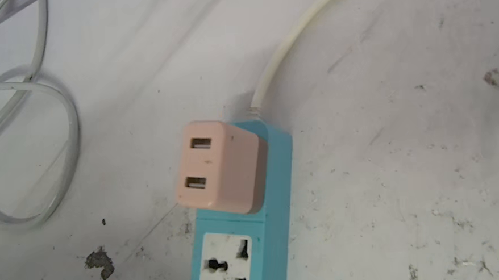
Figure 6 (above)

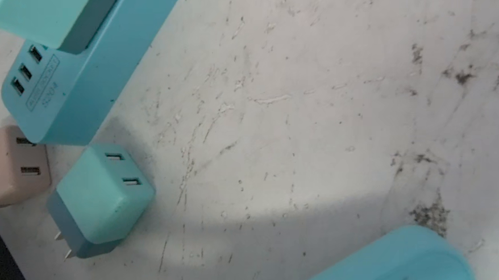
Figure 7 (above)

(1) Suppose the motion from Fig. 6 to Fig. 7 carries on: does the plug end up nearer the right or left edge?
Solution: left
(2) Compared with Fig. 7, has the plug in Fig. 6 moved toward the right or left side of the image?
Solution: right
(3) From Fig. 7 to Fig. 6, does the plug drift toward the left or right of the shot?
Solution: right
